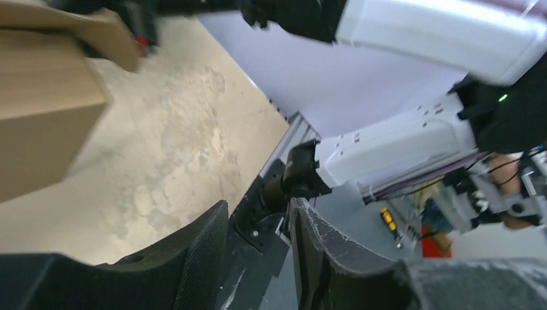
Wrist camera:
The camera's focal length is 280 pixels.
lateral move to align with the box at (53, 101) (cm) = 13.2 to the left
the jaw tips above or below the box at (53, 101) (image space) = below
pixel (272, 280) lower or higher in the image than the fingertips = lower
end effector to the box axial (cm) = 6.0
